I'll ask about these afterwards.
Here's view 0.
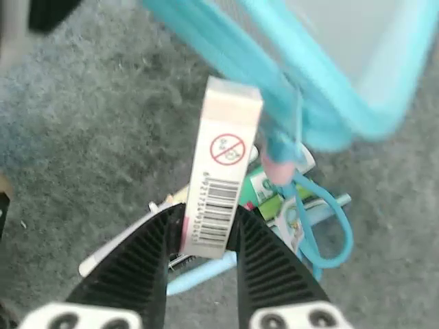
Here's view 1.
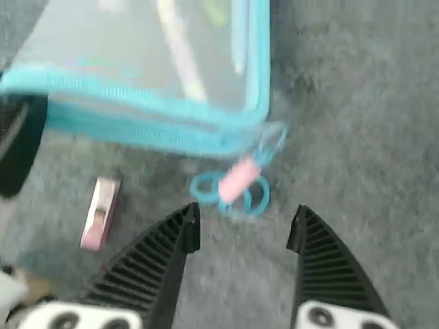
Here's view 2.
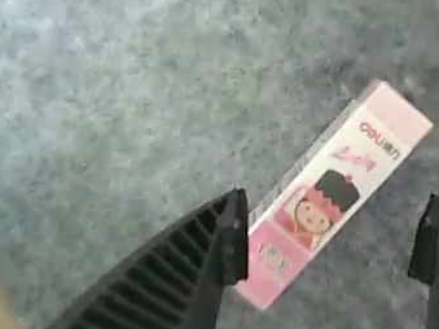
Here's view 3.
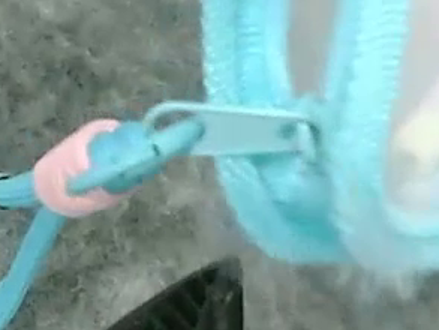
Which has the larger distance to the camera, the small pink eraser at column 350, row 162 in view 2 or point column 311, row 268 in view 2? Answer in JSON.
{"answer": "point column 311, row 268 in view 2"}
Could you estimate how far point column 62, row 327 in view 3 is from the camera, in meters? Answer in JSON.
{"answer_m": 0.191}
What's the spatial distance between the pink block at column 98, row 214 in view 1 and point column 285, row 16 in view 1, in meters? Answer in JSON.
{"answer_m": 0.219}
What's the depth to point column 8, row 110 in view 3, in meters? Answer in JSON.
{"answer_m": 0.194}
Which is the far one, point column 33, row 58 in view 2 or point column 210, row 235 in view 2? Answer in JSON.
{"answer": "point column 33, row 58 in view 2"}
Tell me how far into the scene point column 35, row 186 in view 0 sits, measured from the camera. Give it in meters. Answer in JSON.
{"answer_m": 0.199}
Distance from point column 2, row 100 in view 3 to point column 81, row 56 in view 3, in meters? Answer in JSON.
{"answer_m": 0.025}
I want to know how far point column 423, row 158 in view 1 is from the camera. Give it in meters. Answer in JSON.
{"answer_m": 0.259}
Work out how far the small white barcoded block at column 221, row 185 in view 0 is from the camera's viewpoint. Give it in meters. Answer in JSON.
{"answer_m": 0.108}
